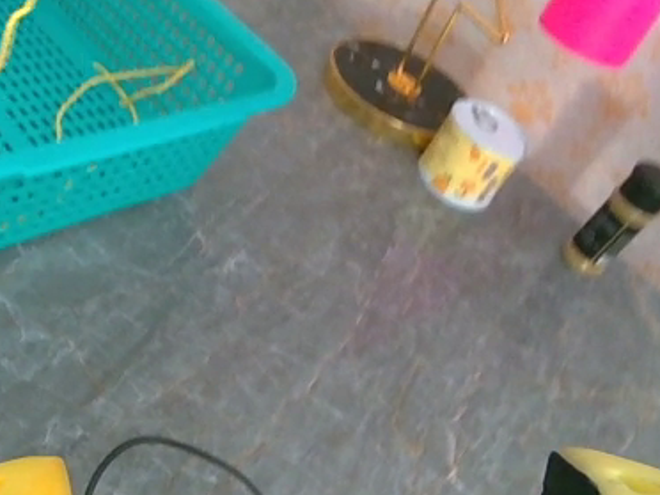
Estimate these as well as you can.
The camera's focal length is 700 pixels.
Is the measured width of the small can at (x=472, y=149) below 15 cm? yep
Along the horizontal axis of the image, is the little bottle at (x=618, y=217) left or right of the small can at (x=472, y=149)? right
